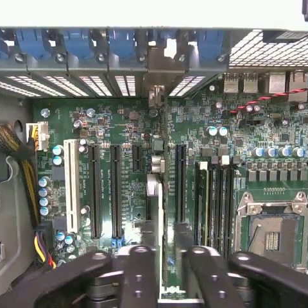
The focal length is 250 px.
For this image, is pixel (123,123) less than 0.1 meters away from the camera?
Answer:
Nope.
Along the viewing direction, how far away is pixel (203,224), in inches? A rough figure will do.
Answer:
10 inches.
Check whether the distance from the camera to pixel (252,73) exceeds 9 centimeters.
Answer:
Yep.
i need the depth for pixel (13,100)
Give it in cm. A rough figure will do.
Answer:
21 centimeters.
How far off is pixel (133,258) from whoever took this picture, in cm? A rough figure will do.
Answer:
10 centimeters.
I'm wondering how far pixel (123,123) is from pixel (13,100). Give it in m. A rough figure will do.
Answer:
0.09 meters.
